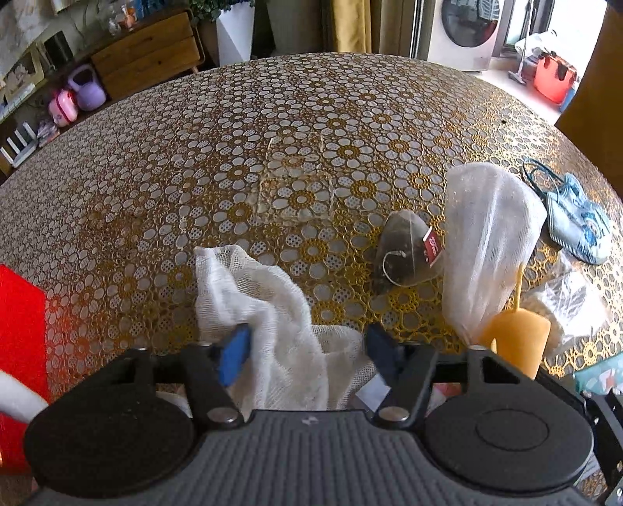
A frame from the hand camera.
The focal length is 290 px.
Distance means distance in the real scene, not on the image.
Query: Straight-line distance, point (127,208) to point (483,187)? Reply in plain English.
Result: The distance is about 29.7 centimeters.
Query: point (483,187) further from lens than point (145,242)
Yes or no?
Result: No.
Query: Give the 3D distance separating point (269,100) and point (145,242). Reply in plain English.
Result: Somewhere around 21.1 centimeters.
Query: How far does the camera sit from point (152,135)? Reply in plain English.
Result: Roughly 29.3 centimeters from the viewpoint.
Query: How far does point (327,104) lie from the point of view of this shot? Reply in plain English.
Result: Its depth is about 28.7 centimeters.
